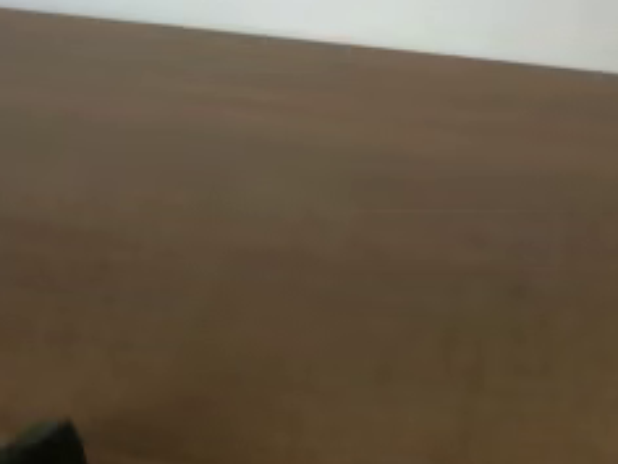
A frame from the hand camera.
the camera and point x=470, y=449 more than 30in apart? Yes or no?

no

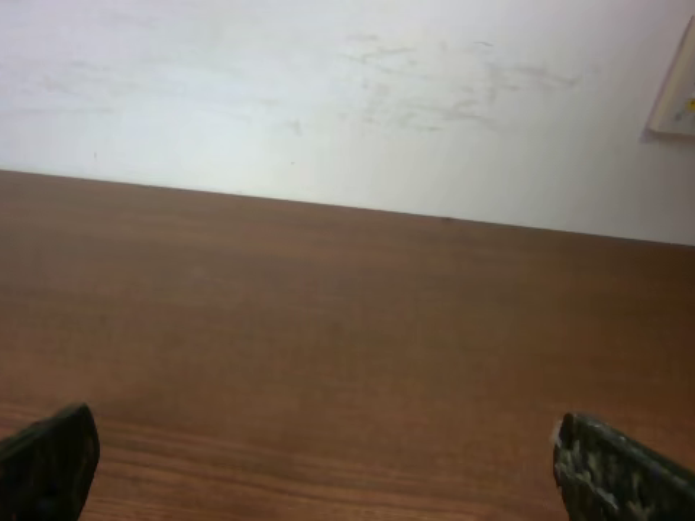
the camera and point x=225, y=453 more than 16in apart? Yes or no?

no

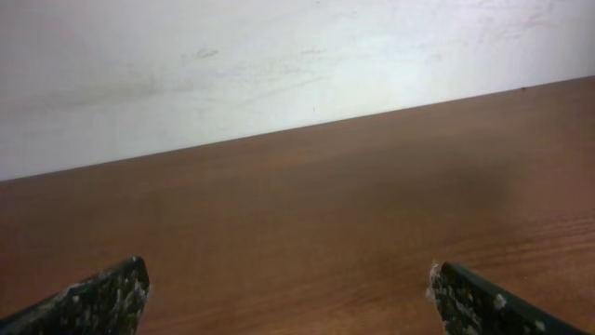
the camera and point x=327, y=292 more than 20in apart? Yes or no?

no

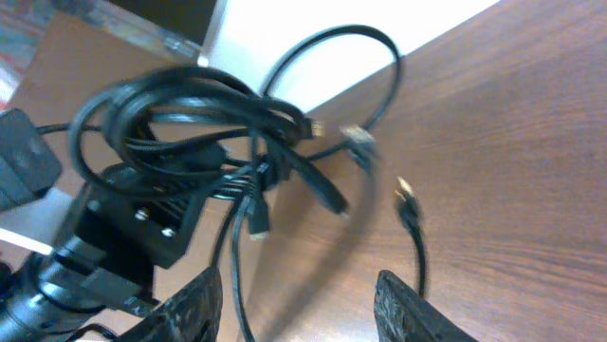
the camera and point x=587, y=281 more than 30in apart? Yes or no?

no

